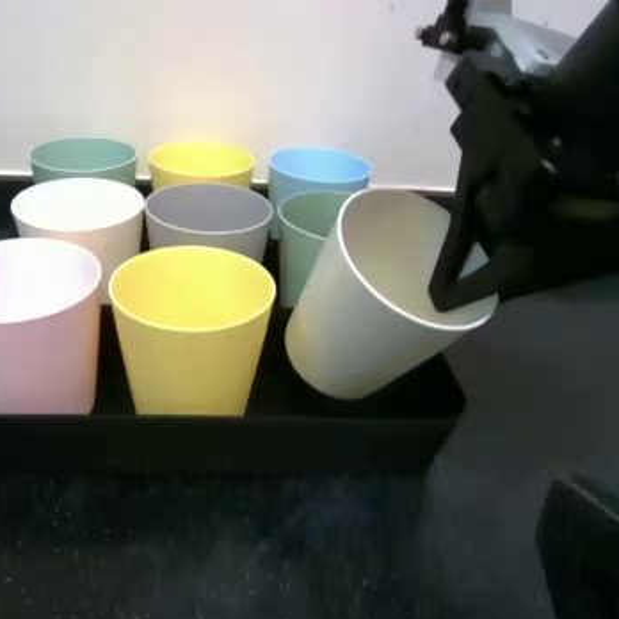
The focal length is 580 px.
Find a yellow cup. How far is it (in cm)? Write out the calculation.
Position in the image: (191, 292)
Opposite edges: (189, 412), (192, 245)
Apparent size = sqrt((192 - 189)^2 + (412 - 245)^2) = 167 px
Real size: about 8.3 cm
Distance from the camera = focal length * real size / apparent size = 580 * 8.3 / 167 = 28.8 cm
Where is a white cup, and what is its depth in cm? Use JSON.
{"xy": [365, 331], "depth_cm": 23.6}
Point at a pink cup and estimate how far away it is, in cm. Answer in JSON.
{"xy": [13, 290], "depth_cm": 29.0}
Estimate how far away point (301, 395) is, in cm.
34.0
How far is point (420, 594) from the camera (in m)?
0.24
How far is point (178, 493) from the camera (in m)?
0.28
